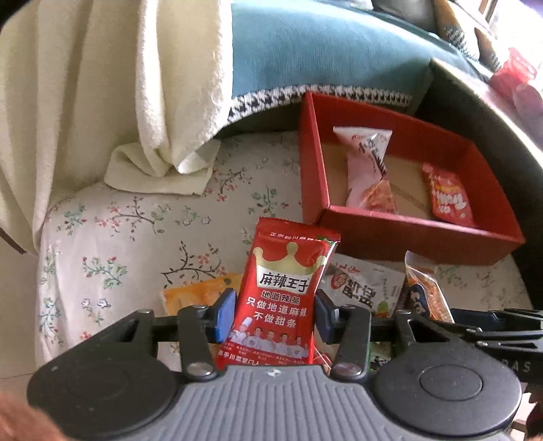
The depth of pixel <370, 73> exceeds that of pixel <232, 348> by 148 millimeters.
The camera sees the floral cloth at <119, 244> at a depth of 206 millimeters.
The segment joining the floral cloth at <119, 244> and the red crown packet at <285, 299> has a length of 166 millimeters.
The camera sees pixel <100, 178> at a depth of 243 millimeters.
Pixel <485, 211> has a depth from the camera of 268 millimeters.
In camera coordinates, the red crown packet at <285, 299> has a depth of 144 millimeters.
